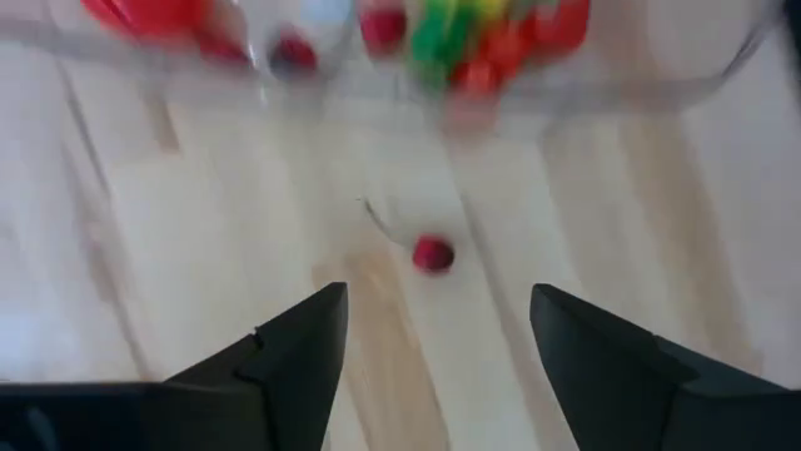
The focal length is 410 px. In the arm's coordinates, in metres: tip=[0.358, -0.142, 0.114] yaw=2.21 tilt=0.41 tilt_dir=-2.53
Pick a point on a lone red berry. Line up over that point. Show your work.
Lone red berry: at (433, 254)
Spot straight below the gripper: (421, 279)
Gap right in the image: about 0.005 m
Gap up in the image: about 0.013 m
Image right, in the arm's axes = (cos(yaw), sin(yaw)) = (cos(2.21), sin(2.21)) = (-0.597, 0.803)
Image up, in the arm's axes = (-sin(yaw), cos(yaw)) = (-0.803, -0.597)
Move = gap right * image right + gap up * image up = 0.005 * (-0.597, 0.803) + 0.013 * (-0.803, -0.597) = (-0.013, -0.004) m
Target = tip + move = (0.358, -0.142) + (-0.013, -0.004) = (0.345, -0.146) m
Distance to move = sqrt((-0.013)^2 + (-0.004)^2) = 0.014 m
Already lined up (within 0.02 m)? 0.014 < 0.02, so yes
